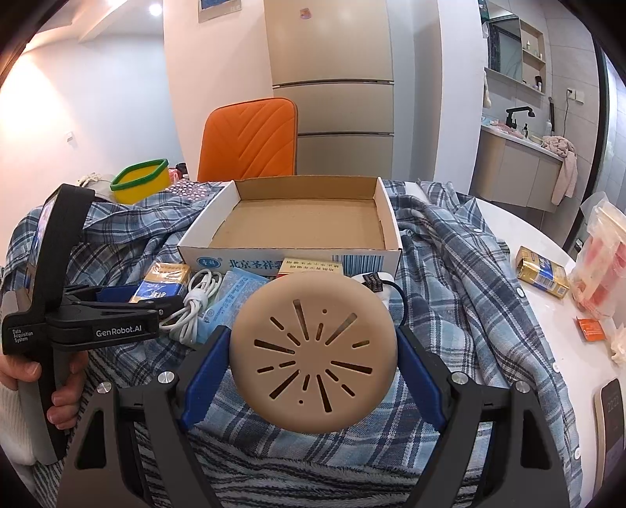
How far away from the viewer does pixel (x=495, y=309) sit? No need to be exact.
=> about 7 inches
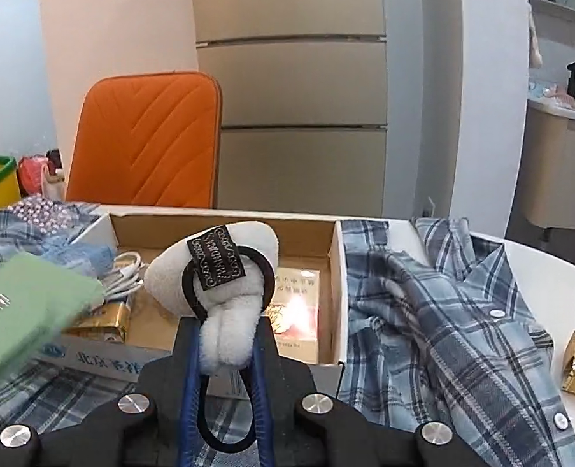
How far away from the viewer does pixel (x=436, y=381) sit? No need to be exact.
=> about 9 inches
